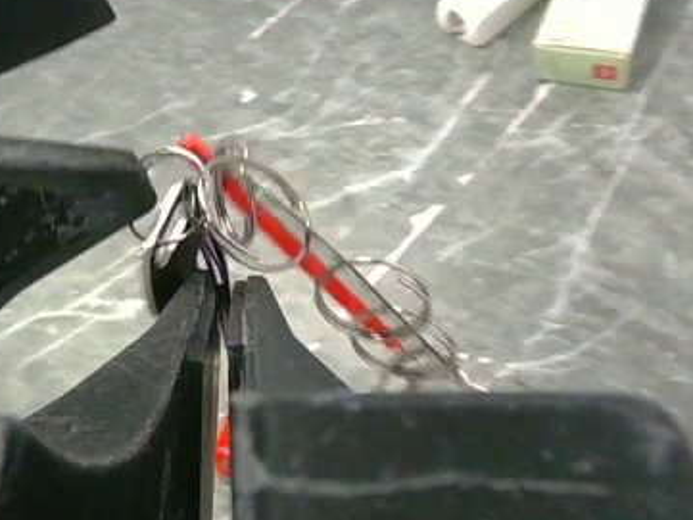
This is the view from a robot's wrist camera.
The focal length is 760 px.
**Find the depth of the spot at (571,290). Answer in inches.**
16.4 inches

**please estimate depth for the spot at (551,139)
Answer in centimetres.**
47.3 centimetres

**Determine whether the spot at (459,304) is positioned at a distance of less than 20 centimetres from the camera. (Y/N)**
N

